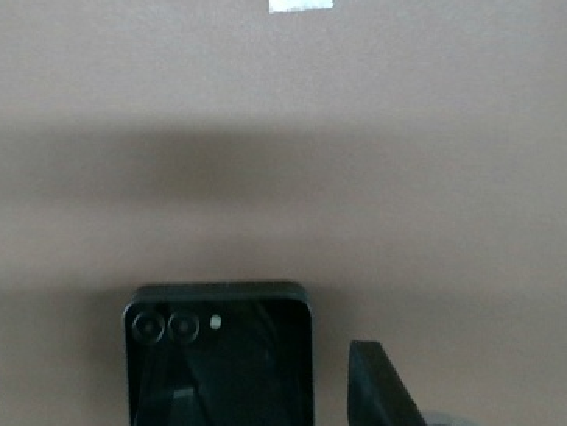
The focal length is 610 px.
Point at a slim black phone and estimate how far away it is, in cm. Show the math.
Pixel: (217, 353)
Opposite edges: (130, 391), (312, 386)
Size in pixels = sqrt((312 - 130)**2 + (391 - 386)**2) = 182 px
True size ~ 6.7 cm
Distance from the camera = focal length * true size / size in pixels = 610 * 6.7 / 182 = 22.5 cm
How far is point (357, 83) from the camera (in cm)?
22.6
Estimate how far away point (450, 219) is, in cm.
23.1
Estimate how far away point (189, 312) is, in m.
0.220
